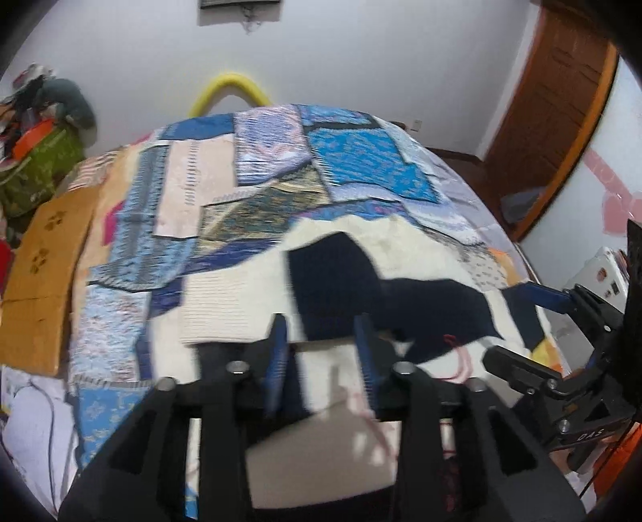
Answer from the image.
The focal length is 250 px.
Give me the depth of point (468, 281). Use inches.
12.9 inches
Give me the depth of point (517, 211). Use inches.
51.2 inches
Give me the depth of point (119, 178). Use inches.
16.1 inches
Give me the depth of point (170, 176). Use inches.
17.4 inches
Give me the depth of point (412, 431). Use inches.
2.0 inches
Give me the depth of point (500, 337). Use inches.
10.1 inches
